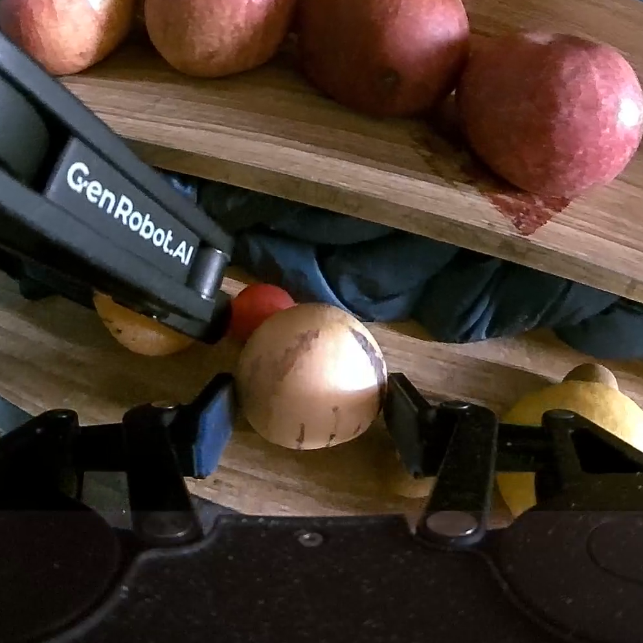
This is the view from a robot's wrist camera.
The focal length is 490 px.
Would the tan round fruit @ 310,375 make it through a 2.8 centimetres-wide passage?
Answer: Nope
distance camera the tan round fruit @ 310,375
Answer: Close to 12.3 centimetres.
